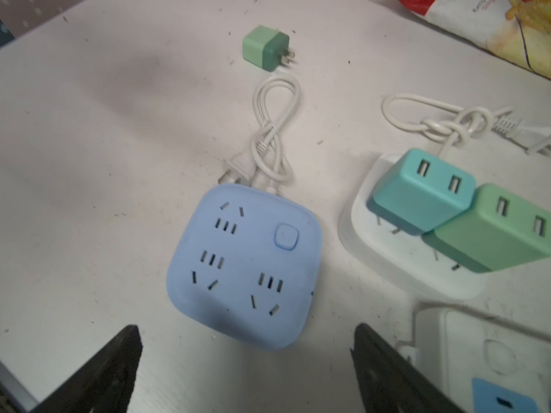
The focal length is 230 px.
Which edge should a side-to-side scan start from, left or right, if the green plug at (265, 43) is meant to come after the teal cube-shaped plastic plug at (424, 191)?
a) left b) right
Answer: b
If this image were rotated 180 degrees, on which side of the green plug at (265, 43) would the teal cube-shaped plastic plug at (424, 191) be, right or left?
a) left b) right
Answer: a
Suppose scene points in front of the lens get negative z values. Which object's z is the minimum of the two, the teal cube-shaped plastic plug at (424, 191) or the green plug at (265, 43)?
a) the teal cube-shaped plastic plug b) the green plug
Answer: b
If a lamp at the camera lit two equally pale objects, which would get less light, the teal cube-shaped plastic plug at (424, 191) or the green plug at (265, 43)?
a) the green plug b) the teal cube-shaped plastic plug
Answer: a
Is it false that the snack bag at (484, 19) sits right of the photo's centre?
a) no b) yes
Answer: a
